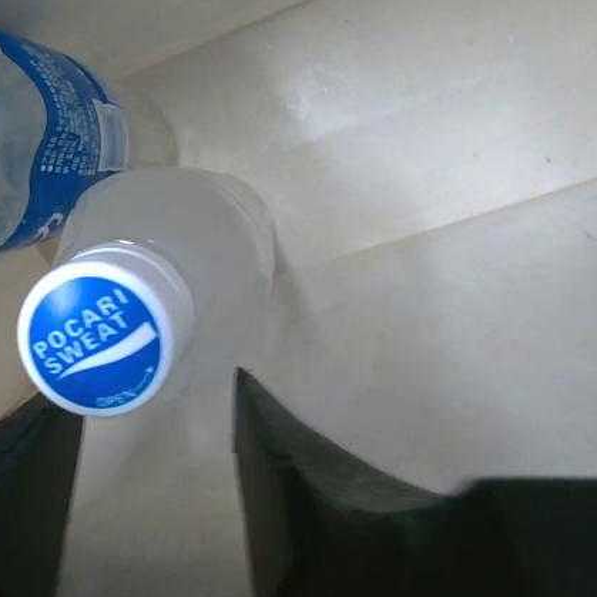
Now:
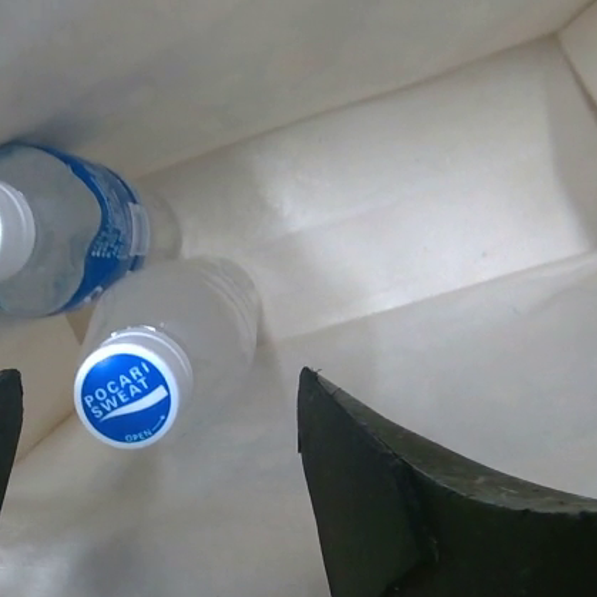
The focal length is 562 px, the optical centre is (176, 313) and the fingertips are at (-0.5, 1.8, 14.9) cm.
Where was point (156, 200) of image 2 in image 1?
[145, 106]
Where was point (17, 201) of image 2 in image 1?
out of view
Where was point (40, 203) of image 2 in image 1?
out of view
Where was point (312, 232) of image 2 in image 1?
[337, 139]
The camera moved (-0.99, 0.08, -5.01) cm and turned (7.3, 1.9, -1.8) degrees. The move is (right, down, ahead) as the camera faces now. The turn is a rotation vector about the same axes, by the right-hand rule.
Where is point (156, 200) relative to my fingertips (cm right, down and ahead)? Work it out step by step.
In image 1: (145, 106)
Lens distortion: small
With the camera's turn undone = (145, 106) rotated by (-7.3, -1.9, 1.8) degrees = (133, 183)
Parallax in x = 133 − 156 = -23 px
Pixels from centre = 133 − 176 = -43 px
Depth = (focal length × move right − pixels from centre × move ahead) / parallax = (562 × (-0.99) − (-43) × (-5.01)) / (-23) = (-556.38 − 215.43) / (-23) = -771.81 / (-23) = 33.6 cm
Right of the camera = (x − centre x) × depth / focal length = (156 − 176) × 33.6 / 562 = -1.2 cm
Down from the camera = (y − centre y) × depth / focal length = (200 − 313) × 33.6 / 562 = -6.8 cm
Offset = (right, down, depth) − fingertips = (-1.2, -6.8, 33.6) − (-0.5, 1.8, 14.9) = (-0.7, -8.6, 18.7) cm
Would closing now pinch that exact spot? no
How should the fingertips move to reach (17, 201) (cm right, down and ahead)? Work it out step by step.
In image 1: out of view, so can't triangulate
Depth by eye ≈ 16.6 cm
Right of the camera = (x − centre x) × depth / focal length = (17 − 176) × 16.6 / 562 = -4.7 cm
Down from the camera = (y − centre y) × depth / focal length = (201 − 313) × 16.6 / 562 = -3.3 cm
Offset = (right, down, depth) − fingertips = (-4.7, -3.3, 16.6) − (-0.5, 1.8, 14.9) = (-4.2, -5.1, 1.7) cm
Would closing now pinch that exact spot? no
